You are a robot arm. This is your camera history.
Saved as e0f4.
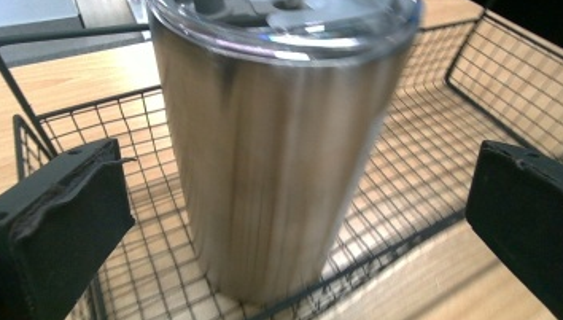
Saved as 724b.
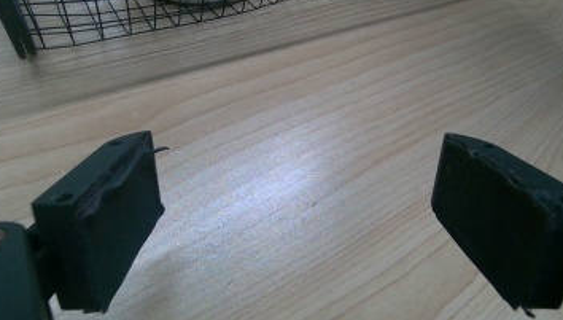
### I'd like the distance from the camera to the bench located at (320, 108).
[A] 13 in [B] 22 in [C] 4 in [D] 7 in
D

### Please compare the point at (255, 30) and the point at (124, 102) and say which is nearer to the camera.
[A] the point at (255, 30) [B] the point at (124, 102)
B

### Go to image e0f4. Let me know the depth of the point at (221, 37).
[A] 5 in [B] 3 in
B

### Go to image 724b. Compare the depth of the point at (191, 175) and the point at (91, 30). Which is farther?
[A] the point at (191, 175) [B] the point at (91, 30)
B

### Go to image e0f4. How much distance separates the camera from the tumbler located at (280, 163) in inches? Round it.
4 in

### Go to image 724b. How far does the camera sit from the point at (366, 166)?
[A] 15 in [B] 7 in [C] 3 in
B

